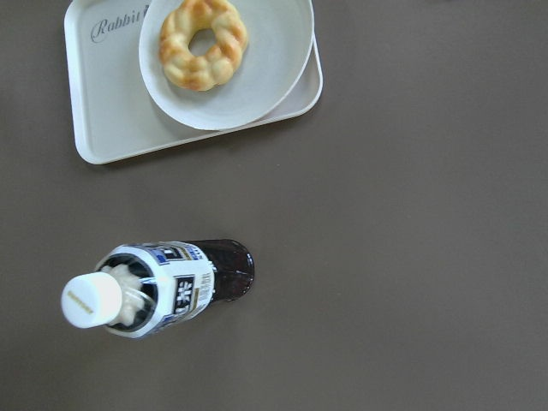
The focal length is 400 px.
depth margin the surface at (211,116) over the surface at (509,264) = 8.5 centimeters
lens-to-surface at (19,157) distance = 52.1 centimeters
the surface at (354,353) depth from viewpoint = 38.5 centimeters
